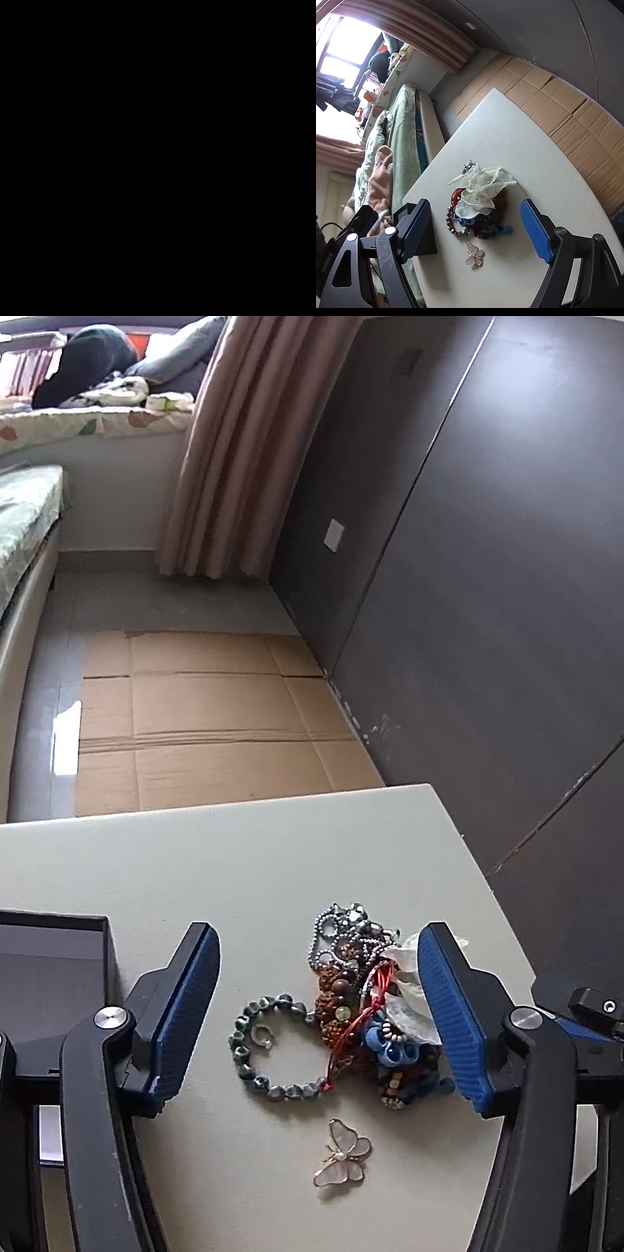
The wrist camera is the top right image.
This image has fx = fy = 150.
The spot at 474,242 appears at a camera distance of 19.8cm.
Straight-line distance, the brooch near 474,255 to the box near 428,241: 11.8cm.
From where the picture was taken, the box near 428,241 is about 25.4cm away.
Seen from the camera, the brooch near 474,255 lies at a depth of 18.5cm.
